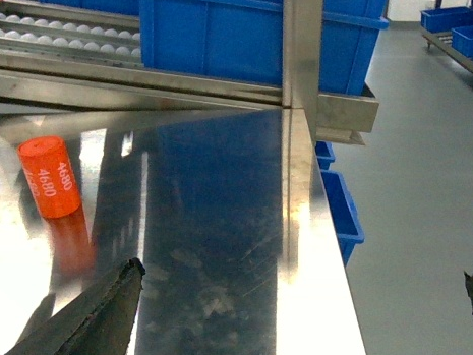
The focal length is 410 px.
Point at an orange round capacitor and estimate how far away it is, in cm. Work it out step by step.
Location: (43, 155)
Endpoints: (38, 138), (62, 215)
Size in the image = sqrt((62 - 38)**2 + (215 - 138)**2) = 81 px
Physical size ~ 9.0 cm
Depth = focal length * physical size / size in the image = 410 * 9.0 / 81 = 45.6 cm
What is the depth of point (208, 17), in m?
0.758
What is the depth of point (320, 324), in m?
0.332
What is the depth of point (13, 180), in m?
0.537
